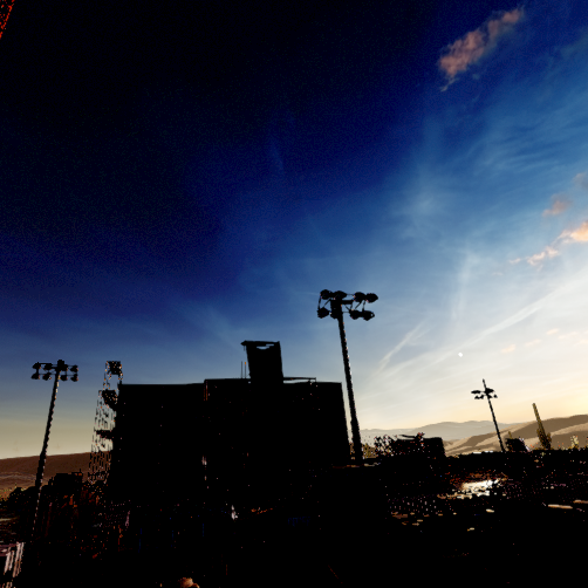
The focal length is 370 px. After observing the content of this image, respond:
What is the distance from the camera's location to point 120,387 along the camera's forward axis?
36.3 m

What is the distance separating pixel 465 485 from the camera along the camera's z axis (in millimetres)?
42376

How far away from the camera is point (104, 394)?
41.7 m

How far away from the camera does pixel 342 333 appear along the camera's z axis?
56.3ft

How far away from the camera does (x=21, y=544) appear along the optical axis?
33.9 feet
